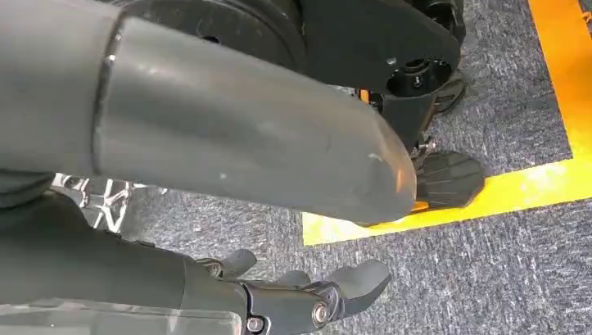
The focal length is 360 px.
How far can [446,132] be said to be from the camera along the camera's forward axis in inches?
25.00

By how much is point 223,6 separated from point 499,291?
0.549 metres

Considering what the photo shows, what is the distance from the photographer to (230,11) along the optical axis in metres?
0.172

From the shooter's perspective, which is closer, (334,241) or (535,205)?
(535,205)

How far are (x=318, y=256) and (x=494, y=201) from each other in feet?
1.094

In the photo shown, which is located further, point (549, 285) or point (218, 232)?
point (218, 232)

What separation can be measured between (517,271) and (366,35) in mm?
454

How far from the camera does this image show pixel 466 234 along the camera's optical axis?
0.568 m

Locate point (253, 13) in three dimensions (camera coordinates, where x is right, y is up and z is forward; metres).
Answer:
(-0.021, 0.075, 0.175)

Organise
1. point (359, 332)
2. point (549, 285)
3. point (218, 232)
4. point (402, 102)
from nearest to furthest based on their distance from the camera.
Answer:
point (402, 102) < point (549, 285) < point (359, 332) < point (218, 232)

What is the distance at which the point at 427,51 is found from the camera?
0.885 ft

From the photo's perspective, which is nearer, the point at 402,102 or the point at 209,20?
the point at 209,20

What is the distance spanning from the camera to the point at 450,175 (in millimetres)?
589

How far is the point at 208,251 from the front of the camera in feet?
2.986

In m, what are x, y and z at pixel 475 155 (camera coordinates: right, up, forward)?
(0.301, 0.020, 0.596)

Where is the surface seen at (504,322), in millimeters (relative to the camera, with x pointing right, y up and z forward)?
(301, -223, 499)

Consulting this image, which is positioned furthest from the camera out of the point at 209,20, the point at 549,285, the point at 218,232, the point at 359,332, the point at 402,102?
the point at 218,232

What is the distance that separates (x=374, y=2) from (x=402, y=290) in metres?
0.505

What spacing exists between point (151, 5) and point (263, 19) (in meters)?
0.052

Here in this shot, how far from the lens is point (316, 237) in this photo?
73.1 centimetres

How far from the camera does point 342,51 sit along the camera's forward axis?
26.3cm

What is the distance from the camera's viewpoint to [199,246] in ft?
3.071

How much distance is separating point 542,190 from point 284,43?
0.513 m
